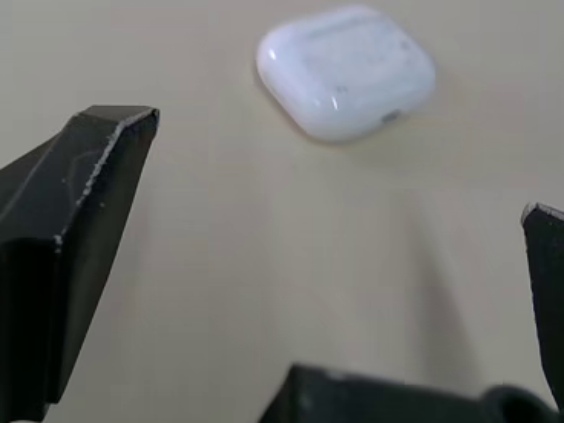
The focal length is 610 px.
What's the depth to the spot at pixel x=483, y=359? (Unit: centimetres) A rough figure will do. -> 14
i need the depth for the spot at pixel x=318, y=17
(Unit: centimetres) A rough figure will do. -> 18
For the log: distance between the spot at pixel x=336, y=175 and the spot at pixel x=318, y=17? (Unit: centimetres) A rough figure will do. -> 5
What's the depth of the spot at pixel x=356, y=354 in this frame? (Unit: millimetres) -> 134
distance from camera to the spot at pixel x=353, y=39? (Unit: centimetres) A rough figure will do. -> 18
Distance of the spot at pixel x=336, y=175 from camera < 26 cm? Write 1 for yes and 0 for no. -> 1
